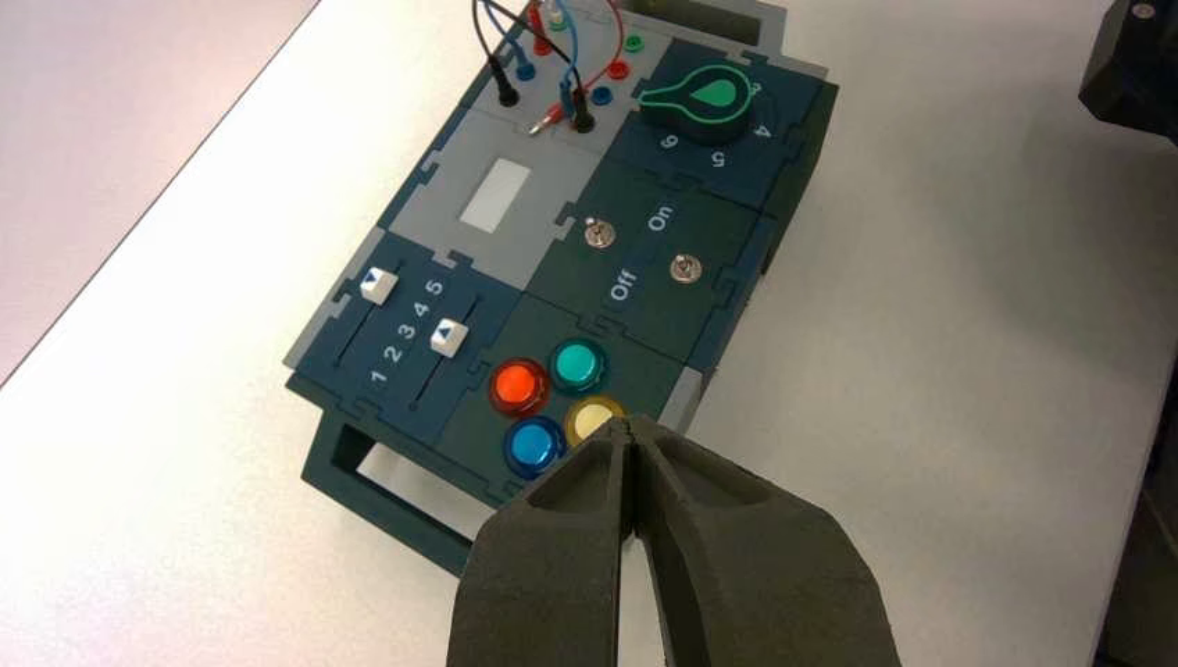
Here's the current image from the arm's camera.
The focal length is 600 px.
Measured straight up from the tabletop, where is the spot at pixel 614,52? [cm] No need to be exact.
9
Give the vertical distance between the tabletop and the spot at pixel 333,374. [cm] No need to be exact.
9
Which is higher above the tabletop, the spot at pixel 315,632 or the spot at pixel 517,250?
spot at pixel 517,250
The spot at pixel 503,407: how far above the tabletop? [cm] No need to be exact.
9
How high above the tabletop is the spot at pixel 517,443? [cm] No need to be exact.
9
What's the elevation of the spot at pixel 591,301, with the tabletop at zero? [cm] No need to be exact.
9
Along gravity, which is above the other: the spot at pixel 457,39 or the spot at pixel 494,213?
spot at pixel 494,213
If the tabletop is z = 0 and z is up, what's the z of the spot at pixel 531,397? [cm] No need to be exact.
9
